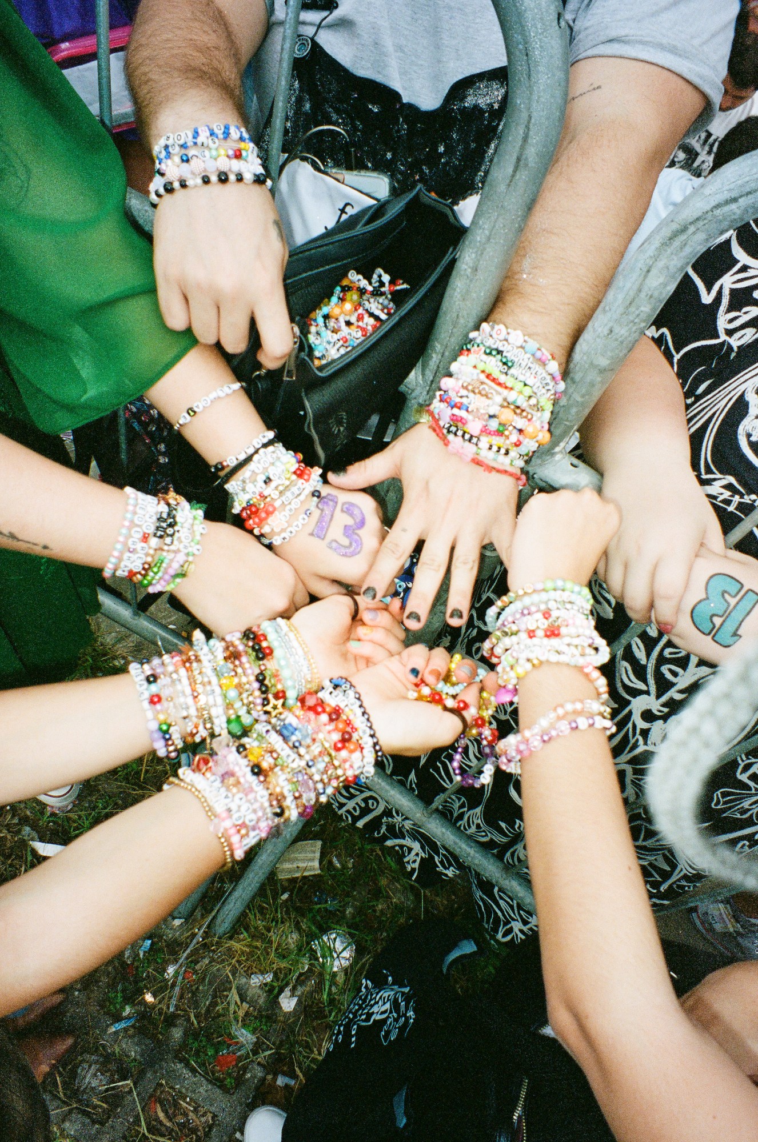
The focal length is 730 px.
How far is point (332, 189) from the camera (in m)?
0.550
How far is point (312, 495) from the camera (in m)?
0.516
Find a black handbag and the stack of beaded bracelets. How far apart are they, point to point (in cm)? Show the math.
Black handbag: at (383, 353), depth ≈ 49.1 cm
Stack of beaded bracelets: at (283, 765), depth ≈ 45.9 cm
Gap in the image plane ≈ 27.7 cm
Depth gap = 49.1 - 45.9 = 3.2 cm
Total distance = √(gap in the image plane² + depth gap²) = √(27.7² + 3.2²) = 27.9 cm
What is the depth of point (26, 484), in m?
0.453
